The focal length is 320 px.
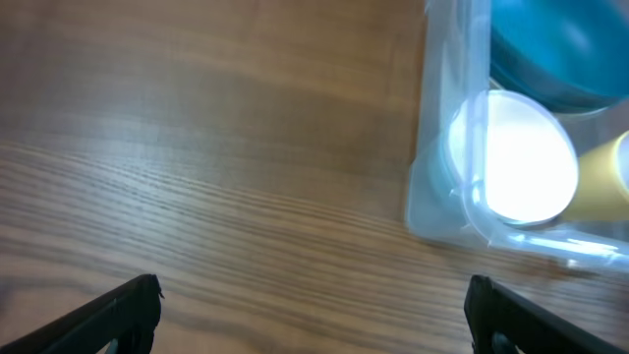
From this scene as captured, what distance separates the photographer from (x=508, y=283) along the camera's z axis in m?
0.311

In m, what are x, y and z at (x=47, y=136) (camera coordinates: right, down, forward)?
(-0.245, -0.038, 0.289)

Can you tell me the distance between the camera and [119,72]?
31.6cm

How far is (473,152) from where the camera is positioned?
193 mm

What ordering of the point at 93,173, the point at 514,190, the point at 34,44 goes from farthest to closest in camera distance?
the point at 34,44 > the point at 93,173 > the point at 514,190

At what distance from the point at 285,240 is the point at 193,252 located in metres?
0.081

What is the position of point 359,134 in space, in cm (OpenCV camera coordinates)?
(4.6, -4.6, 33.3)

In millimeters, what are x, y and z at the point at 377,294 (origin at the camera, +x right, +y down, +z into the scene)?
(58, 107, 291)

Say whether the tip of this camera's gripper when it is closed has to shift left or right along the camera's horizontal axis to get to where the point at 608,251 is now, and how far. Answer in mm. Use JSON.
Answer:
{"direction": "right", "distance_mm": 175}

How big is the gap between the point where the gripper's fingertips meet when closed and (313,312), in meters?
0.203

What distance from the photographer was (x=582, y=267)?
0.325 meters

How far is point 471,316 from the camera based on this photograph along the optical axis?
93 millimetres

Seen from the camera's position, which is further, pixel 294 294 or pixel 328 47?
pixel 328 47

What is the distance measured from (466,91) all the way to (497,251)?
189mm

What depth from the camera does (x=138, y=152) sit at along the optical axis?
0.296 meters

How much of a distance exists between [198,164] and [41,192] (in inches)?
5.23

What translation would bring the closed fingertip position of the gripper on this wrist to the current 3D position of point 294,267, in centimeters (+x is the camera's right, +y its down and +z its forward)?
(-1.8, 4.7, 19.2)

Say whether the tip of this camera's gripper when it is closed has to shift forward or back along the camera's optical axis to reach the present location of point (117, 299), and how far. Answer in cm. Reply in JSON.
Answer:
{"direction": "back", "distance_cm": 2.0}

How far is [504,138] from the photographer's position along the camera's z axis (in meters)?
0.274

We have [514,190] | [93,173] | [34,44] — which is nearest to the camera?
[514,190]

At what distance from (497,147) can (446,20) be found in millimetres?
190

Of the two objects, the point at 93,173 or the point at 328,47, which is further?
the point at 328,47

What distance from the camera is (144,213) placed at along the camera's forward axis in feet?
0.926

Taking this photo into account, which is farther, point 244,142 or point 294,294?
point 244,142

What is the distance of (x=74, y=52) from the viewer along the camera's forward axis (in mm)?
315

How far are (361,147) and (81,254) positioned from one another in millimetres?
271

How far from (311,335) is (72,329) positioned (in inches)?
9.48
